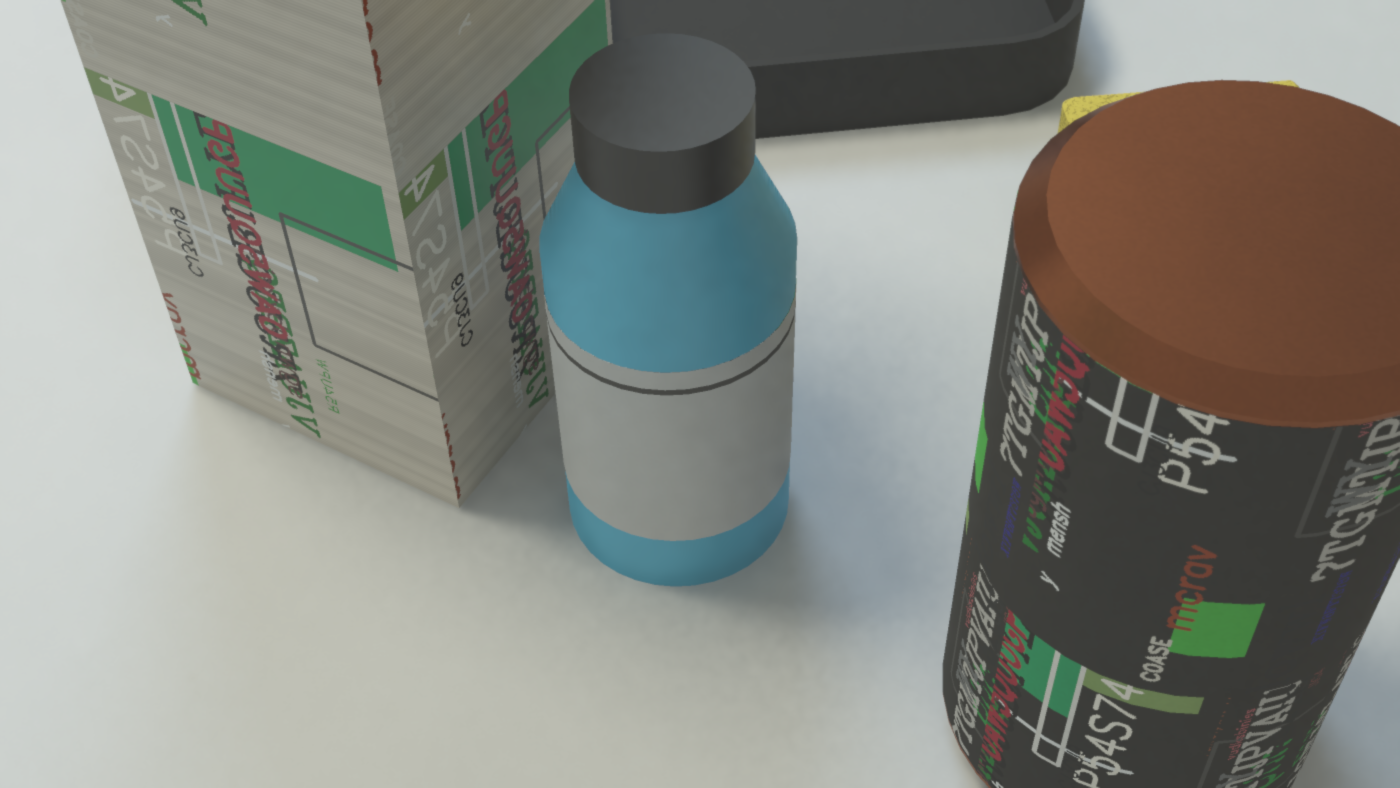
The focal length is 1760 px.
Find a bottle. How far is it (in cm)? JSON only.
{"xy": [671, 314], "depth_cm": 29.1}
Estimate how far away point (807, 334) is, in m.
0.39
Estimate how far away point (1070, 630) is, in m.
0.26
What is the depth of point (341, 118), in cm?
28.9
